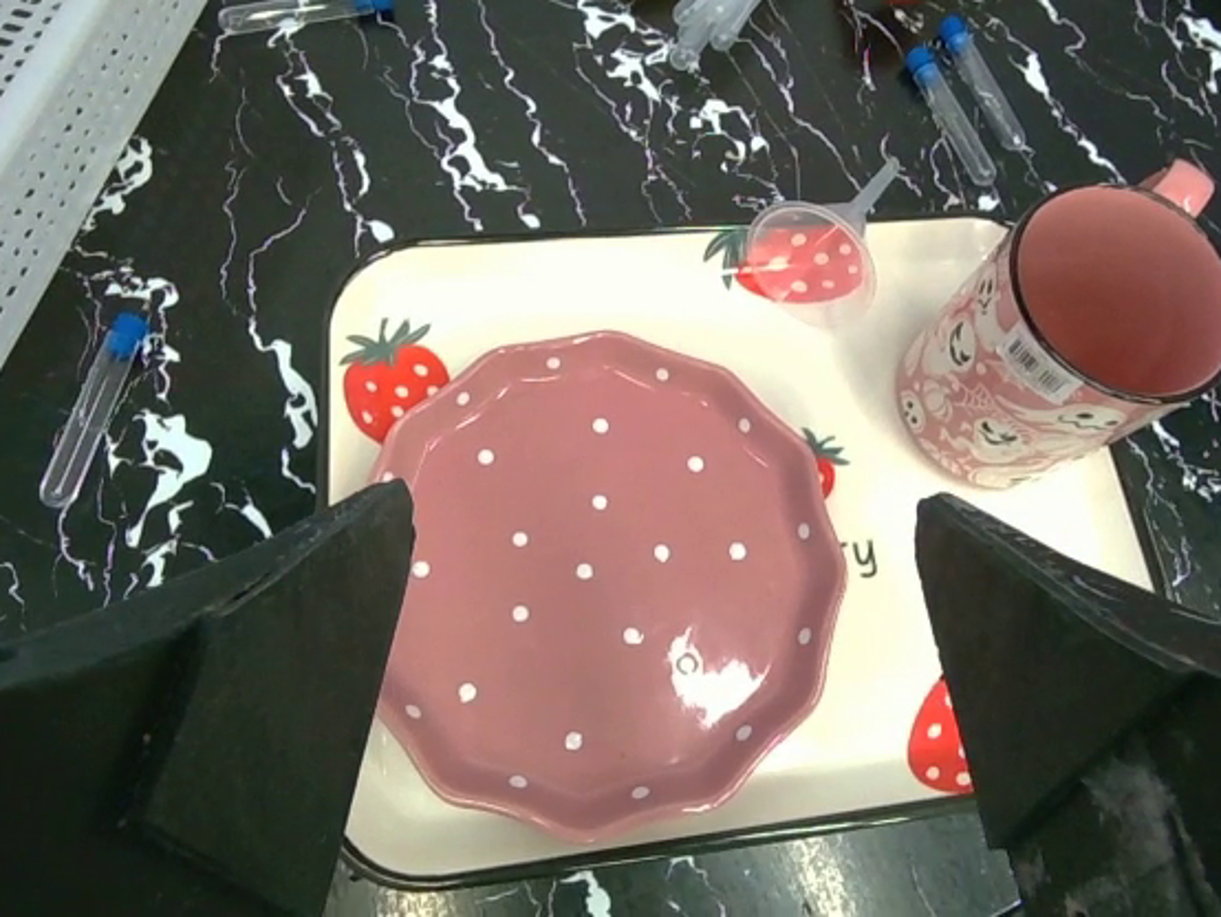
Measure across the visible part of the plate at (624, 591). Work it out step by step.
Real size: about 19.4 cm
Edges: (604, 333), (618, 831)
Size in pixels = sqrt((618 - 604)^2 + (831 - 333)^2) = 498 px
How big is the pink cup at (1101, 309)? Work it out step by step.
Real size: about 13.5 cm
Edges: (899, 405), (1220, 254)
Size in pixels = sqrt((1220 - 899)^2 + (405 - 254)^2) = 355 px
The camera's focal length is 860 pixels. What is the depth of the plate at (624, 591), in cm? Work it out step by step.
Depth = focal length * real size / size in pixels = 860 * 19.4 / 498 = 33.5 cm
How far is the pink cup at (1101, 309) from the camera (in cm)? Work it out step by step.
Depth = focal length * real size / size in pixels = 860 * 13.5 / 355 = 32.7 cm
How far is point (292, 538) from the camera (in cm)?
11.1
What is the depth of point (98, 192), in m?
0.391
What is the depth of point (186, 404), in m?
0.367
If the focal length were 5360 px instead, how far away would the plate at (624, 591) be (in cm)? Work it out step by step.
Depth = focal length * real size / size in pixels = 5360 * 19.4 / 498 = 208.8 cm
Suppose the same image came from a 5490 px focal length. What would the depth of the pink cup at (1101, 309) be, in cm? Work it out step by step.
Depth = focal length * real size / size in pixels = 5490 * 13.5 / 355 = 208.8 cm
